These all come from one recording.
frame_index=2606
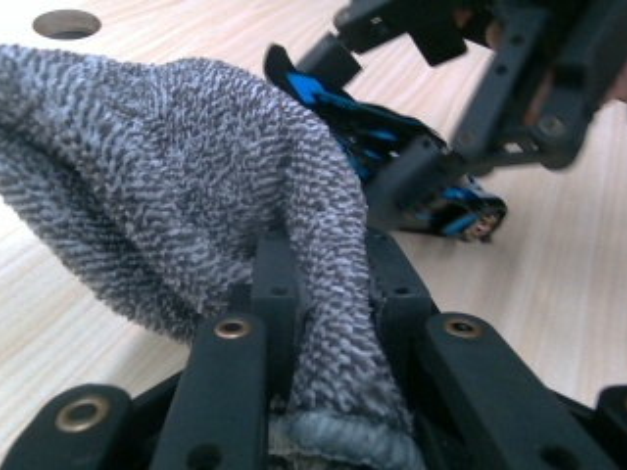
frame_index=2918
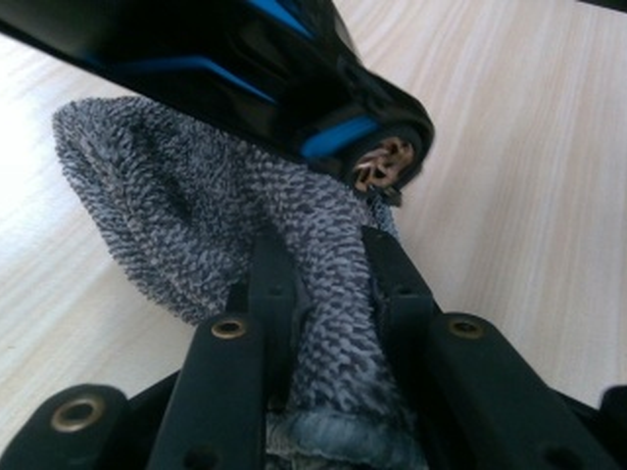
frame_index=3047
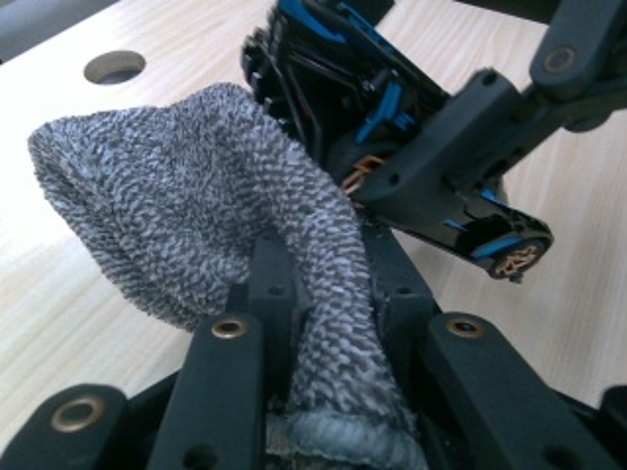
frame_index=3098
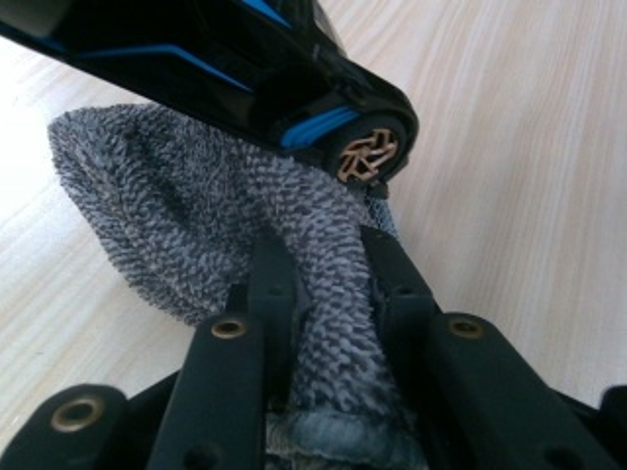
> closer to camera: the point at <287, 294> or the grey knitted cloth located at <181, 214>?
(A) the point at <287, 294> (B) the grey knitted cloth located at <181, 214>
A
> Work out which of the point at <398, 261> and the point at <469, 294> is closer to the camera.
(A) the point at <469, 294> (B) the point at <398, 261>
B
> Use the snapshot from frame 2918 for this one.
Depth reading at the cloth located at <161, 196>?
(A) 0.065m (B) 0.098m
B
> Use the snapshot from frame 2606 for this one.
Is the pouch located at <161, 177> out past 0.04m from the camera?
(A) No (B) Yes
B
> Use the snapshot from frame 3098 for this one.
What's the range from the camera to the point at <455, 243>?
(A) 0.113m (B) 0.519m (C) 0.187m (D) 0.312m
C
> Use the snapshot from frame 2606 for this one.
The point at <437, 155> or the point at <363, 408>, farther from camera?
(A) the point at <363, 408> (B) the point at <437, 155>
B
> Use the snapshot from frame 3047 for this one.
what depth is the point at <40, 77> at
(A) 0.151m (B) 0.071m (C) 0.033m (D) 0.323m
D
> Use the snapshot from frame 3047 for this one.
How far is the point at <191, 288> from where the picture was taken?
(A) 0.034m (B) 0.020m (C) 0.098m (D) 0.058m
C
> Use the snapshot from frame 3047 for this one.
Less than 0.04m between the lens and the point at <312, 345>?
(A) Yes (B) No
B
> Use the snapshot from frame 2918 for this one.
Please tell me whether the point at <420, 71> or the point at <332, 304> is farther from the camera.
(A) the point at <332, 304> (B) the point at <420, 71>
B
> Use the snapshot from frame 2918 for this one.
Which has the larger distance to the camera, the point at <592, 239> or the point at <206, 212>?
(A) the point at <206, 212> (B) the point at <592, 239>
B
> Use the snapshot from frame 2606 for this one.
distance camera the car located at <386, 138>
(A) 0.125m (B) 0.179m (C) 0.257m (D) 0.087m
B
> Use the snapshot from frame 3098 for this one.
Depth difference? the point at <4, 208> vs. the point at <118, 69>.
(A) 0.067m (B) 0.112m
B
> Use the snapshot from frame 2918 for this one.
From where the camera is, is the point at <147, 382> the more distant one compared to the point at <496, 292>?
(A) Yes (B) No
B
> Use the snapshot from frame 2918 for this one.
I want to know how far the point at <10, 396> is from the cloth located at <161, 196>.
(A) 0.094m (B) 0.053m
A
